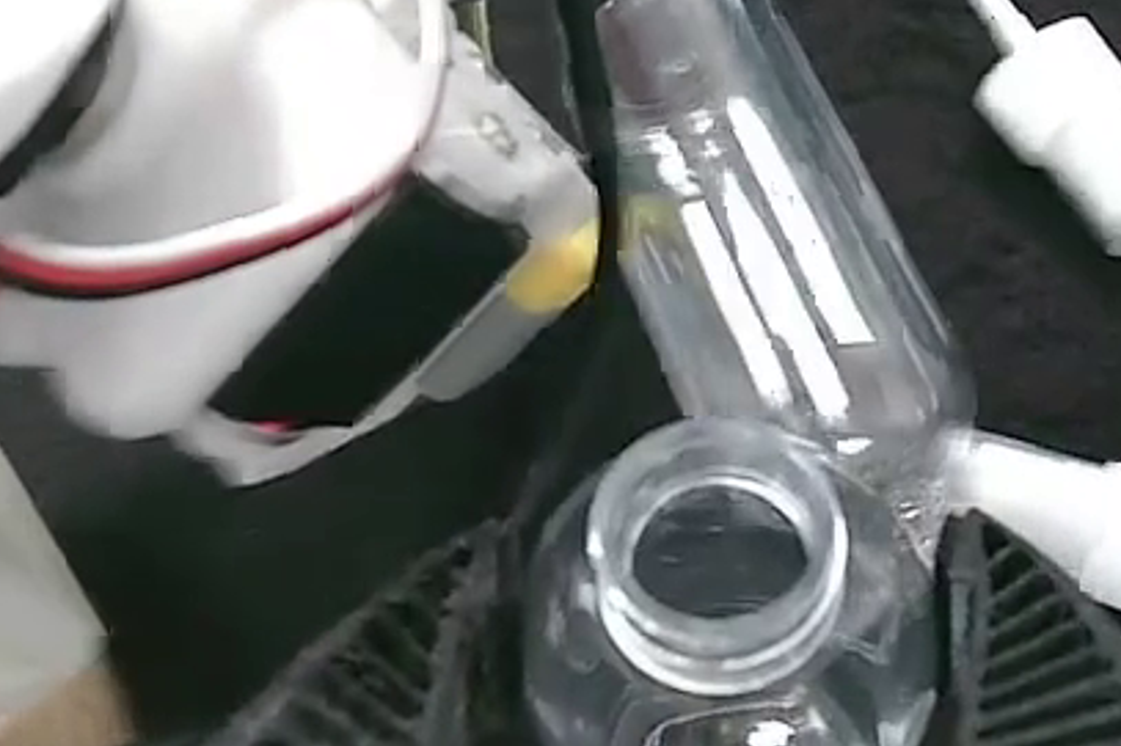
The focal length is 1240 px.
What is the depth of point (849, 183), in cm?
21.0
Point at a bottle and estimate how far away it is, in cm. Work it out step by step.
Position in the image: (778, 290)
Endpoints: (650, 335), (888, 214)
Size in pixels = sqrt((888 - 650)^2 + (335 - 214)^2) = 267 px
Real size ≈ 4.5 cm
Depth = focal length * real size / size in pixels = 1240 * 4.5 / 267 = 20.9 cm
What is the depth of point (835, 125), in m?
0.221
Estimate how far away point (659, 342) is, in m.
0.209
